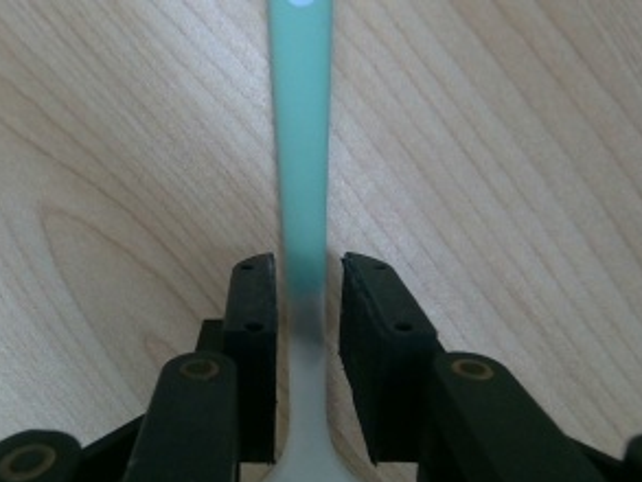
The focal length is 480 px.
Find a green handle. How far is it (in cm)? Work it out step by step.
Pixel: (294, 69)
Edge pixels: (277, 147), (327, 147)
Apparent size = 327 - 277 = 50 px
Real size ~ 1.2 cm
Depth = focal length * real size / apparent size = 480 * 1.2 / 50 = 11.5 cm
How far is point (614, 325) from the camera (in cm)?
12.1
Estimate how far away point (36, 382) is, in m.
0.118
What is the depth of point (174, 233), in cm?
11.5
